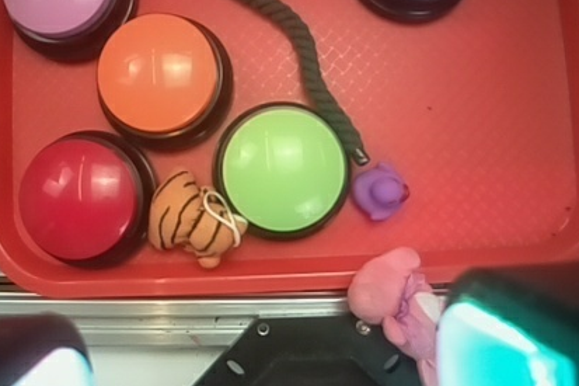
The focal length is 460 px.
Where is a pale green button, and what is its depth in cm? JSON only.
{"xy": [283, 167], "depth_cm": 27.4}
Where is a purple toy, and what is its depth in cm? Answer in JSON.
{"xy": [380, 191], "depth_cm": 28.6}
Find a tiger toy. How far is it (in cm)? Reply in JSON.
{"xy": [194, 221], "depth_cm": 27.5}
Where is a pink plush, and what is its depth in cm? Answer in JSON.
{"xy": [391, 291], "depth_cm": 27.0}
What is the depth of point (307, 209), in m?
0.275
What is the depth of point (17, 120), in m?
0.305
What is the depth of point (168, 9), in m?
0.304
